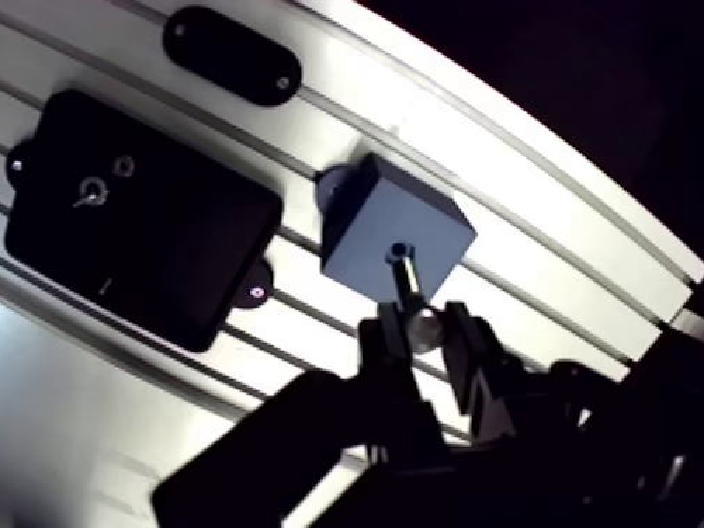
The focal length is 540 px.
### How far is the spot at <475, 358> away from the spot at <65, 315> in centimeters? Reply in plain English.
roughly 40.7 cm

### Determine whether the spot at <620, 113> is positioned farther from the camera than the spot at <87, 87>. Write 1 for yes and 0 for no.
1

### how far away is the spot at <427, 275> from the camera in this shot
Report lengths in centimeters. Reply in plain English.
About 34.7 cm.

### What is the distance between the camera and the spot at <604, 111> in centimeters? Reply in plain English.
Roughly 123.1 cm from the viewpoint.

